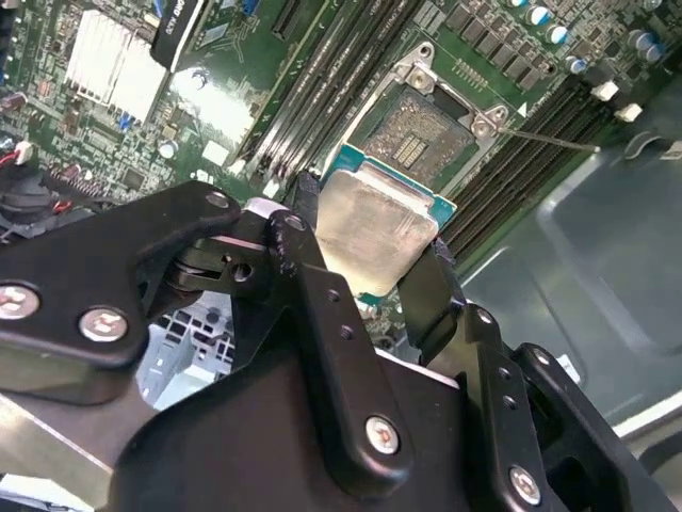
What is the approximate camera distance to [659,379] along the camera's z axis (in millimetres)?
160

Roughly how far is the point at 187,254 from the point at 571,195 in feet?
0.789

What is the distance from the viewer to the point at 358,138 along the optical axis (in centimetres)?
24.6

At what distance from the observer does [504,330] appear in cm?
24.6

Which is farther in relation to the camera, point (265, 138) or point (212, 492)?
point (265, 138)

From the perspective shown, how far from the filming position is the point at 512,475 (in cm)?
6.7

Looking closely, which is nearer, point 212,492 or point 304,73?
point 212,492

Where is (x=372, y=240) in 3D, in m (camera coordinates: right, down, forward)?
(0.011, -0.005, 0.146)

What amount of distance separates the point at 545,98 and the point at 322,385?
0.755 feet

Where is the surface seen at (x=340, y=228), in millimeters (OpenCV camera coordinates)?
(1, -9, 143)

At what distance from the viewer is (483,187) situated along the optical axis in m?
0.263

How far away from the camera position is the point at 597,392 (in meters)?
0.181

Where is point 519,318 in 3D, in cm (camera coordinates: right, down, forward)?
(10.3, 3.7, 24.0)

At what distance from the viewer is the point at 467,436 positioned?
7.9 cm

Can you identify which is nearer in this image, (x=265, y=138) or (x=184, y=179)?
(x=265, y=138)

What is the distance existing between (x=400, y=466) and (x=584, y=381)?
167mm

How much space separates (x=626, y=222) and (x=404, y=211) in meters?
0.146

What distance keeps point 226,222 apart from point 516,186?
0.215m

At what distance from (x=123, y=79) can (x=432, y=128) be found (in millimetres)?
171

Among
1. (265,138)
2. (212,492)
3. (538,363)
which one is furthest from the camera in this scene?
(265,138)

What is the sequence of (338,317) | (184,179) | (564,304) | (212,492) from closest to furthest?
(212,492) < (338,317) < (564,304) < (184,179)

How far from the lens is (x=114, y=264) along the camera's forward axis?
0.071 meters

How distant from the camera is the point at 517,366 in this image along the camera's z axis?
99mm
